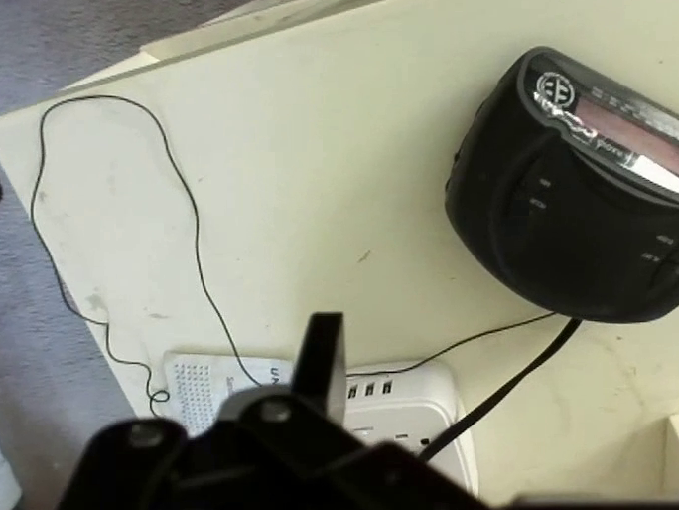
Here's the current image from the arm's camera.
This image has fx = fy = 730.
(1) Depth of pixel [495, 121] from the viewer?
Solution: 32.3 centimeters
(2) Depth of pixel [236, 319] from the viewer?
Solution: 43.8 centimeters
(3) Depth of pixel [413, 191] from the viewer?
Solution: 38.4 centimeters
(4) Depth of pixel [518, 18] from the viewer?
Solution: 33.5 centimeters
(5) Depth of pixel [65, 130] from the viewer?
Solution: 39.9 centimeters
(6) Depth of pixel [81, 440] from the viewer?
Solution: 145.1 centimeters
